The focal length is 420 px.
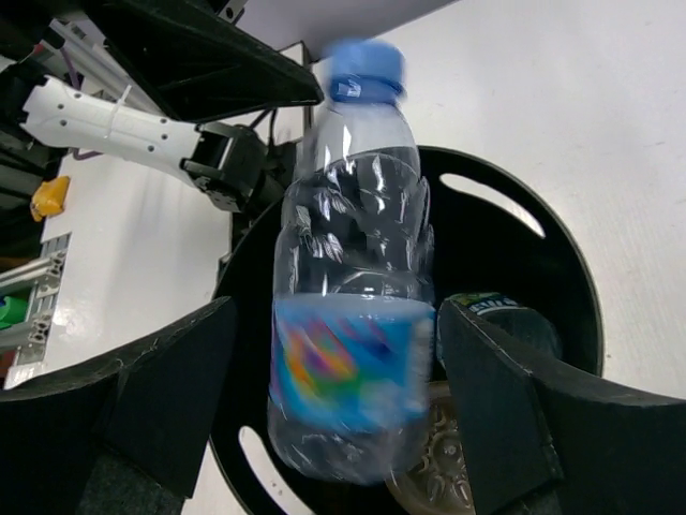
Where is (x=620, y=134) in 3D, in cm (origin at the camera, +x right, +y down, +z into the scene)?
(27.1, -12.1, 42.2)

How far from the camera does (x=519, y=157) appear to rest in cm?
45.9

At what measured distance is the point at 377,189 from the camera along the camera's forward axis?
0.17 m

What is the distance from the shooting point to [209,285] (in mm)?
588

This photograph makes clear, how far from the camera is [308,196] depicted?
0.17m

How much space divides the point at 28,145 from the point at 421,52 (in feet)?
1.64

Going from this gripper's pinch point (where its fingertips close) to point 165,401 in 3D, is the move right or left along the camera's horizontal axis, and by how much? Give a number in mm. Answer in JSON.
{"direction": "left", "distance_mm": 38}

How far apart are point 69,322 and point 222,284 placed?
0.60 metres

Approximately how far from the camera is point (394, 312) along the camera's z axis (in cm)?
15.1

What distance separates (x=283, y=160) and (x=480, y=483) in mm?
554

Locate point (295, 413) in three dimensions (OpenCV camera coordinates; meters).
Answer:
(-0.021, 0.058, 0.154)

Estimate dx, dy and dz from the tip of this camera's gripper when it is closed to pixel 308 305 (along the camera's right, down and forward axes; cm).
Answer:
(-1.0, -0.1, 0.4)

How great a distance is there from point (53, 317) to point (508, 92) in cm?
79.7

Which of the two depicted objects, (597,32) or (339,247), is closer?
(339,247)

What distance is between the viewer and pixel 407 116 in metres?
0.55

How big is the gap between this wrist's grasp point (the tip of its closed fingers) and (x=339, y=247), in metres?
0.03

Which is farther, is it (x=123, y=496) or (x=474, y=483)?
(x=474, y=483)

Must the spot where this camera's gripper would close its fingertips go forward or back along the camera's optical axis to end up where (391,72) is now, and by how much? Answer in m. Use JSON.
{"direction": "forward", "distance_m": 0.031}

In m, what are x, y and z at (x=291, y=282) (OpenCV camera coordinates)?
(-0.024, 0.011, 0.163)

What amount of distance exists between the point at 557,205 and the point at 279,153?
0.38 m

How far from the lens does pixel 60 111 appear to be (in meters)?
0.45

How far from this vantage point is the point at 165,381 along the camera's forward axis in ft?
0.32

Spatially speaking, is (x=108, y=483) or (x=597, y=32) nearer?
(x=108, y=483)

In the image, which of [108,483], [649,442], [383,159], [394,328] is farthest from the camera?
[383,159]

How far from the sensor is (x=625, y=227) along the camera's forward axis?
15.31 inches

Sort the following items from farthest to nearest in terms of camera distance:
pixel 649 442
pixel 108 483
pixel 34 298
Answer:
pixel 34 298 → pixel 108 483 → pixel 649 442

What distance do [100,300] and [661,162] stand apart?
779 mm
